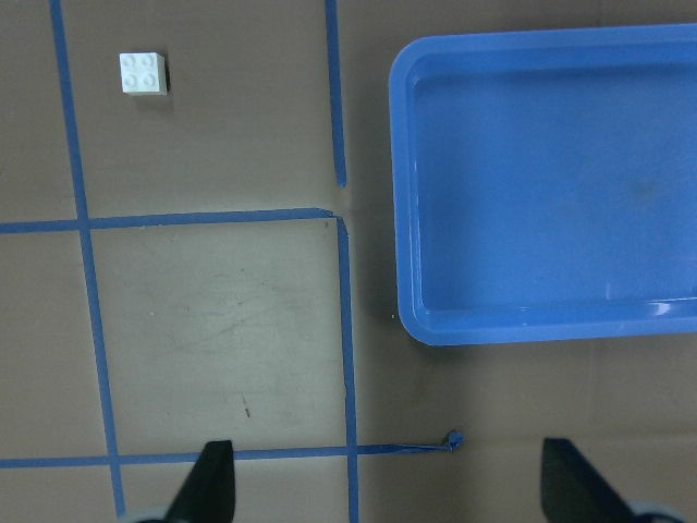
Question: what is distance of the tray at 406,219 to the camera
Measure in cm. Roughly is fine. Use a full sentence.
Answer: The camera depth at the tray at 406,219 is 44 cm.

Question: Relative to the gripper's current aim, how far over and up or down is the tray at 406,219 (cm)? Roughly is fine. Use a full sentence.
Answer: In the plane at right angles to the fingers, the tool must move to align with the tray at 406,219 by 4 cm right and 7 cm up.

